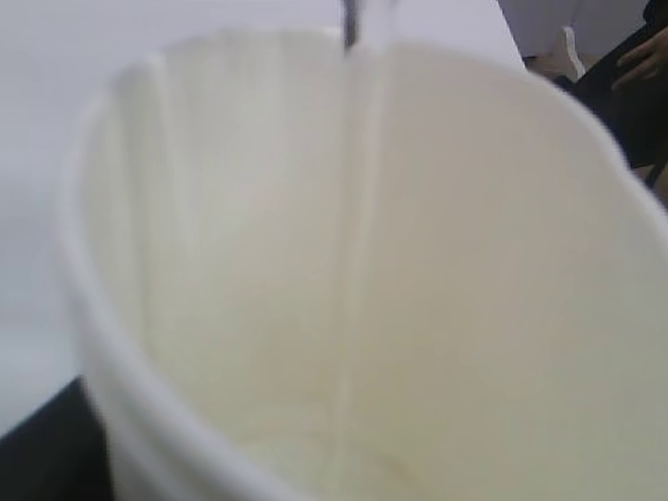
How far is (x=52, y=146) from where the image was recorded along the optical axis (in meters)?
0.30

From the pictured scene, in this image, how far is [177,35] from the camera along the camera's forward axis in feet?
1.29

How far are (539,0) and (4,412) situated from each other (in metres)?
1.29

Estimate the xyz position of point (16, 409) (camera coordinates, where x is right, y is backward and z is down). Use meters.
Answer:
(-0.097, -0.210, 0.048)

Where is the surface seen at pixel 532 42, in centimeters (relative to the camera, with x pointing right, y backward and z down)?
(39.0, -134.9, -41.1)

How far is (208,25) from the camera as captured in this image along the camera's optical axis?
16.04 inches

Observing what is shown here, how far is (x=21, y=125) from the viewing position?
310 mm

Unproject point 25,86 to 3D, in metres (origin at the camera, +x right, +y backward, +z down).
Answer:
(-0.154, -0.332, -0.082)

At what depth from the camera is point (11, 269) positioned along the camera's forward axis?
249mm

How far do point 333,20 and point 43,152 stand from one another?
0.22m

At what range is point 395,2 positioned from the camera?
0.47 meters

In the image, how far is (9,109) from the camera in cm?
31.7

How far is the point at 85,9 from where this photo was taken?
0.40m

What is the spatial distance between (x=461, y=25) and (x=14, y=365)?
35.6 cm

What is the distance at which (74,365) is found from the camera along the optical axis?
22.3 cm
